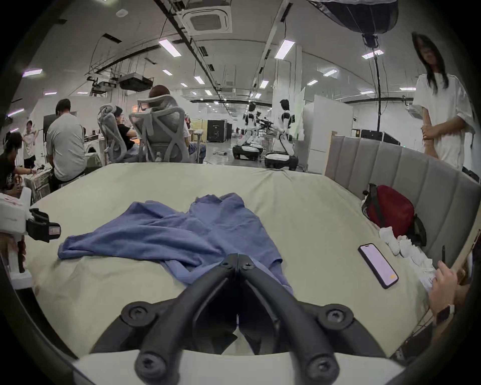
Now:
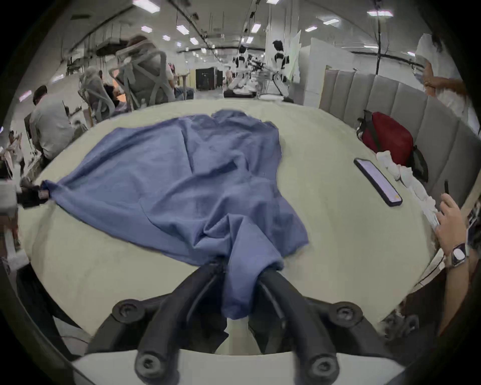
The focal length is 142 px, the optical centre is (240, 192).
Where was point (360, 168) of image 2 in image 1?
[362, 255]
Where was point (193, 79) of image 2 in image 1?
[205, 130]
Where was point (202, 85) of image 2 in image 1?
[213, 136]
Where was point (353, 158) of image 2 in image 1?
[357, 246]
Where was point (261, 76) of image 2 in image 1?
[268, 133]
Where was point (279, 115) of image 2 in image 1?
[288, 193]
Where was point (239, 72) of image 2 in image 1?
[248, 129]
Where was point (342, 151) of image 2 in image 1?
[347, 238]
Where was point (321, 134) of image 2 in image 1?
[329, 219]
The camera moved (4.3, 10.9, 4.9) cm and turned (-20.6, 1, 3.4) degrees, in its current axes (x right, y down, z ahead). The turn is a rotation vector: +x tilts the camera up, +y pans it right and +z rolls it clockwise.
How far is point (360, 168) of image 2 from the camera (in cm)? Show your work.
In image 1: (362, 255)
Lens distortion: too large to triangulate
Depth ≈ 27.2 cm
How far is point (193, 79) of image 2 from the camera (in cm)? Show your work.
In image 1: (205, 130)
Lens distortion: too large to triangulate
Depth ≈ 510.2 cm
